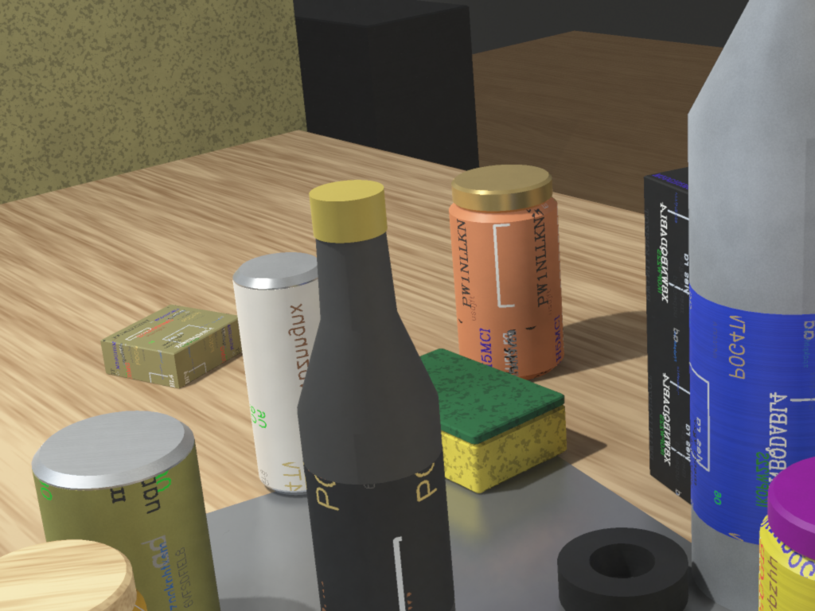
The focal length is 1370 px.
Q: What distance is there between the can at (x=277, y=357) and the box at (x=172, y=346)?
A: approx. 8.6 inches
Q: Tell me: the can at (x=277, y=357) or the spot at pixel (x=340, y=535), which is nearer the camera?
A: the spot at pixel (x=340, y=535)
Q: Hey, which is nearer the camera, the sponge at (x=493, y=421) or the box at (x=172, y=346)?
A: the sponge
